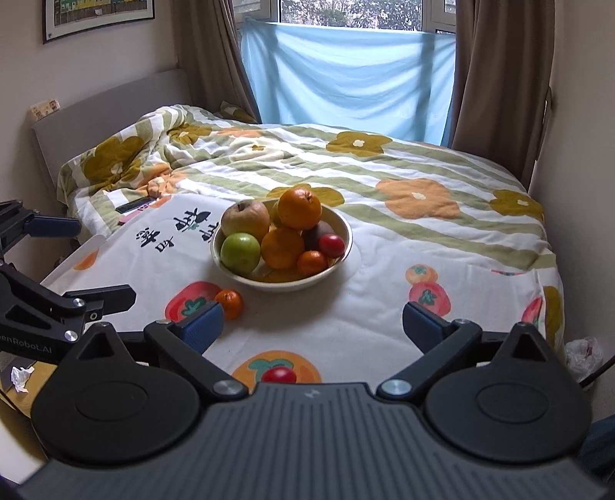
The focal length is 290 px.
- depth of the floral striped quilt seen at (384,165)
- 42.5 inches
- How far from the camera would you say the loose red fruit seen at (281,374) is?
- 9.9 inches
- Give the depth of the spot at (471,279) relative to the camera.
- 14.6 inches
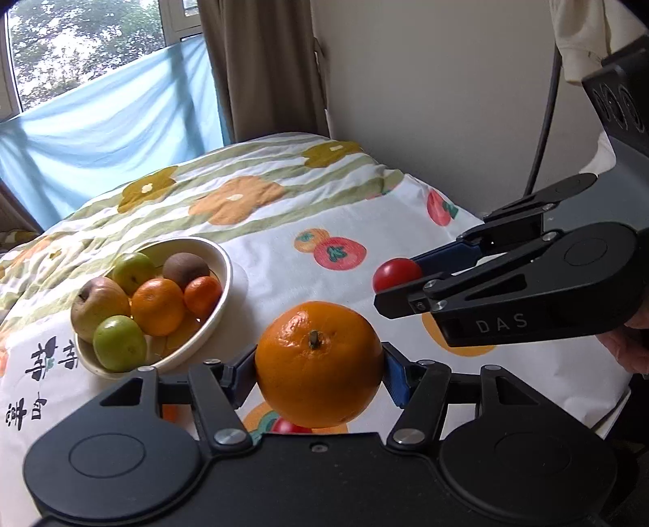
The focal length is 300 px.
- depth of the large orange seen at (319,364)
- 4.5 inches
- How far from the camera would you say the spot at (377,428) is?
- 8.0 inches
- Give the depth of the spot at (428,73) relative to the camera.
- 29.1 inches
